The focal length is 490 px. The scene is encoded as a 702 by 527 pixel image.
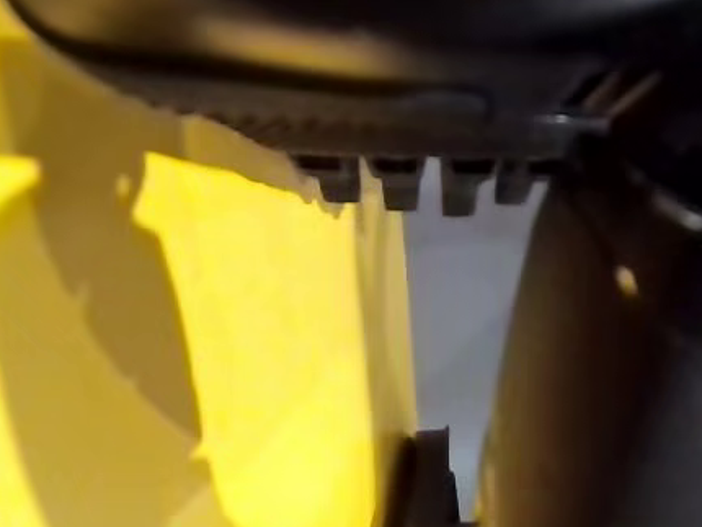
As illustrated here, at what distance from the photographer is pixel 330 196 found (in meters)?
0.112

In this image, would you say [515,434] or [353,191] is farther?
[353,191]

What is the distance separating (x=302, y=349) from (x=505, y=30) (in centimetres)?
14.0

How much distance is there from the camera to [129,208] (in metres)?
0.102

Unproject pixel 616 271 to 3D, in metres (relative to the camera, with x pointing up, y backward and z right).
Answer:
(-0.001, -0.046, 0.027)

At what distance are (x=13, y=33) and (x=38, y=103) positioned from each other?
0.41 inches

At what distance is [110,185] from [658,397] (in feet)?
0.313

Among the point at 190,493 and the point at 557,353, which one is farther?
the point at 190,493

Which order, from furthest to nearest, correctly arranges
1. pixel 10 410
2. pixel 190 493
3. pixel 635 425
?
pixel 190 493, pixel 10 410, pixel 635 425

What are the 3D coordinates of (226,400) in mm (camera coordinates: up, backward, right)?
(-32, -122, -28)

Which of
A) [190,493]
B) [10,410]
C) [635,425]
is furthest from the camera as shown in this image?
[190,493]

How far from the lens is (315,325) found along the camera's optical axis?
0.186 metres

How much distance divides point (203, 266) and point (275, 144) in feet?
0.162

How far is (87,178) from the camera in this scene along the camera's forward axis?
9.5 centimetres

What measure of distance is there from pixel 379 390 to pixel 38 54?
0.234 metres

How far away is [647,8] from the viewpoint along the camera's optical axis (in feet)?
0.134

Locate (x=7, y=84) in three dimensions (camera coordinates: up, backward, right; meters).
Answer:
(0.027, -0.082, -0.050)

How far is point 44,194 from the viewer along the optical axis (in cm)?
8.8

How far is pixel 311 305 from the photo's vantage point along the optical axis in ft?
0.593

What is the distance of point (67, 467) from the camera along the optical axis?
8.7 cm

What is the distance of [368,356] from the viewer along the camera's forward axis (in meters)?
0.262
